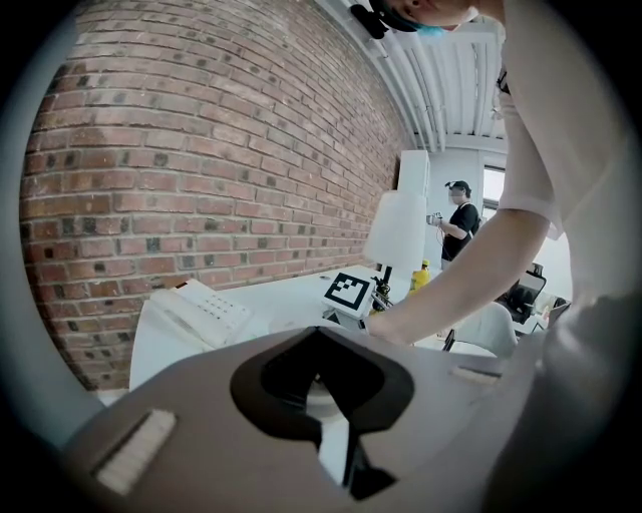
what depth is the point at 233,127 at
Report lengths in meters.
0.367 m
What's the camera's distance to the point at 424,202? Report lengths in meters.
0.313 m
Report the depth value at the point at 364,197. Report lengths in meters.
1.071 m
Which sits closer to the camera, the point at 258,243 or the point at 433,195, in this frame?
the point at 258,243
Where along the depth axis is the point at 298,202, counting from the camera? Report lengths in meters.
0.652 m
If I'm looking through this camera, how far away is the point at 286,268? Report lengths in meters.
0.696 m
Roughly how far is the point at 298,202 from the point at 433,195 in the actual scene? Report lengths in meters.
2.622 m
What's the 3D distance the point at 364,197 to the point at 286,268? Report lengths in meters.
0.792 m
